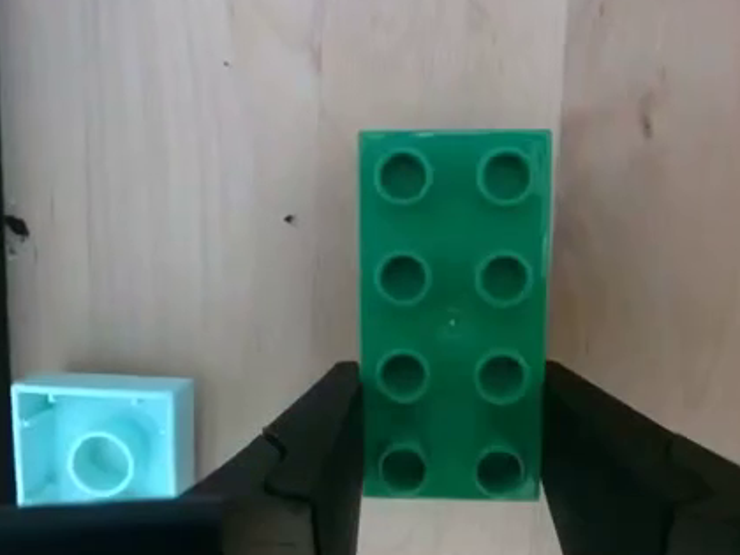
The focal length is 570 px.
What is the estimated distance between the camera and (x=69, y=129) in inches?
4.40

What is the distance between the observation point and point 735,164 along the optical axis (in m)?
0.103

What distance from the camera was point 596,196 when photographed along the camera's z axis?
10.5 cm

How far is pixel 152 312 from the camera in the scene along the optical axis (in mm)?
115

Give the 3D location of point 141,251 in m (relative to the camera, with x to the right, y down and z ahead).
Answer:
(-0.045, -0.005, 0.114)

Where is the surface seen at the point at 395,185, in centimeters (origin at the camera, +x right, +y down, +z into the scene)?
(0.4, -1.5, 9.2)

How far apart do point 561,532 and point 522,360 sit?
0.027 m

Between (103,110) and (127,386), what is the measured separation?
53 millimetres

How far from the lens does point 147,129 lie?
11.1 cm

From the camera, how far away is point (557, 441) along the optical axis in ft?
0.284

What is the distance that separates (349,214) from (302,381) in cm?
3.5

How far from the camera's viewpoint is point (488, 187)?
9.1 centimetres

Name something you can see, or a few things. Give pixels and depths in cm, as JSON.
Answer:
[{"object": "green brick", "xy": [455, 277], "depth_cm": 9.2}, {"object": "pale teal brick", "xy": [101, 458], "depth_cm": 11.2}]

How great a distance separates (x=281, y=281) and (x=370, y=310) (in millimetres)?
26

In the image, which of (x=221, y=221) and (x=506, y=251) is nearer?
(x=506, y=251)

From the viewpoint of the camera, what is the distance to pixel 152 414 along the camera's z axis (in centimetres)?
10.8
